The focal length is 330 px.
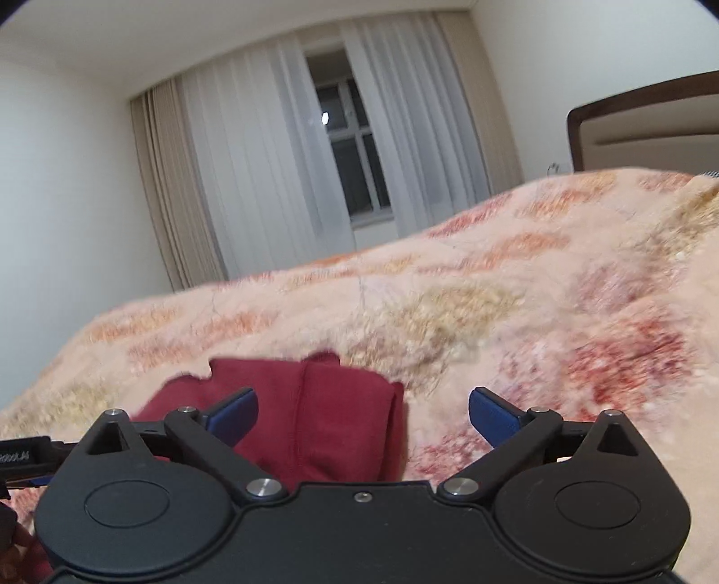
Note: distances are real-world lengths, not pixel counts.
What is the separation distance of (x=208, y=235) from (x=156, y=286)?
0.61m

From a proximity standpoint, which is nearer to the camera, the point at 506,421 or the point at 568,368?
the point at 506,421

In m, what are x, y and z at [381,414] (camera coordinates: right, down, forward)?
(0.011, 0.065, 0.200)

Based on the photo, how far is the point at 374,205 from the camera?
3.33m

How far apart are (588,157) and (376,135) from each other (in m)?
1.63

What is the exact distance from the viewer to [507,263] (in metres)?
0.45

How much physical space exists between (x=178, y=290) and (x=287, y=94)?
6.194 feet

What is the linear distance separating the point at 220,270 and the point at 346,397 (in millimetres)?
2711

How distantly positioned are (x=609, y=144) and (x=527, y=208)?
3.816 feet

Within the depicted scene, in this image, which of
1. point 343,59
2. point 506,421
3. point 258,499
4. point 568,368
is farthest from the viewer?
point 343,59

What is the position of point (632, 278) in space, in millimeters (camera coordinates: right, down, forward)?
(308, -35, 294)

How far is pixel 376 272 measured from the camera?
61.7 cm

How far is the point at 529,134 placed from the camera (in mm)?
2129

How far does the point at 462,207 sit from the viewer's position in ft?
8.60

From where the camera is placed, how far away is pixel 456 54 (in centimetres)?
219.8

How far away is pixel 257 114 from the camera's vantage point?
231.8 centimetres

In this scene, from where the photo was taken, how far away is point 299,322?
471 millimetres

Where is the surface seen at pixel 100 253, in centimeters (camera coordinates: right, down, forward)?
(-176.4, -37.1, 172.0)

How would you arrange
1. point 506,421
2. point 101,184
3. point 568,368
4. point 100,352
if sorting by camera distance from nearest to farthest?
point 506,421, point 568,368, point 100,352, point 101,184

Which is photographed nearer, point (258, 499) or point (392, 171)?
point (258, 499)

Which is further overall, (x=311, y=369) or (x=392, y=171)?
(x=392, y=171)

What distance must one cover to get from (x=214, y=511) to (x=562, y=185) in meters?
0.85

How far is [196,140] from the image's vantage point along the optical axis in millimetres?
2324
